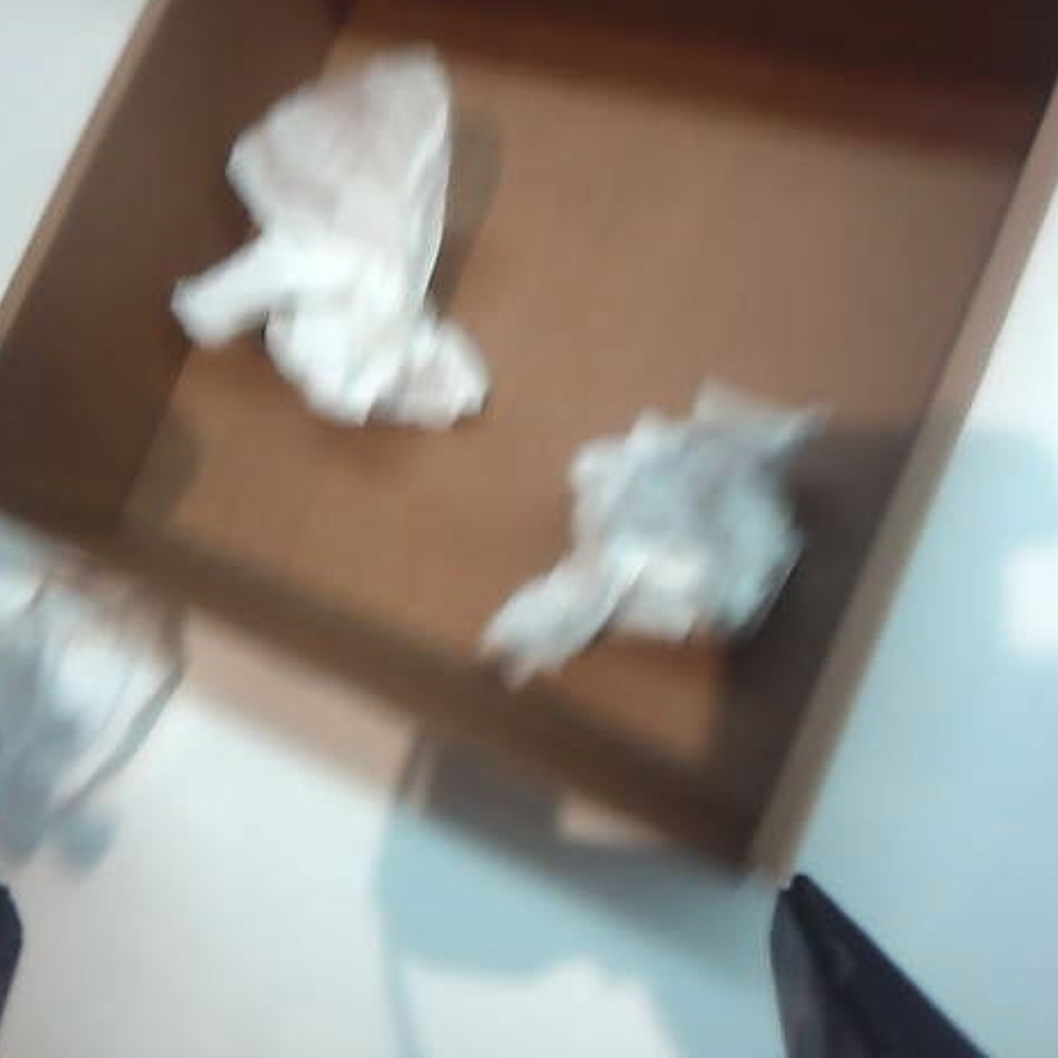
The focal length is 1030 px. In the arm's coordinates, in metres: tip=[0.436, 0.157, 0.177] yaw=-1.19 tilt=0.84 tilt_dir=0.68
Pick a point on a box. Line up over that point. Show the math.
Box: pixel (770, 180)
Spot straight below the gripper: (617, 845)
Gap right in the picture ≈ 0.029 m
Gap up in the picture ≈ 0.150 m
Picture right, in the arm's axes = (cos(yaw), sin(yaw)) = (cos(-1.19), sin(-1.19)) = (0.372, -0.928)
Picture up, in the arm's axes = (-sin(yaw), cos(yaw)) = (0.928, 0.372)
Move = gap right × picture right + gap up × picture up = 0.029 × (0.372, -0.928) + 0.150 × (0.928, 0.372) = (0.150, 0.029) m
Target = tip + move = (0.436, 0.157) + (0.150, 0.029) = (0.586, 0.186) m
Distance to move = √(0.150² + 0.029²) = 0.153 m
Lined up already (within 0.02 m)? 0.153 ≥ 0.02, so no
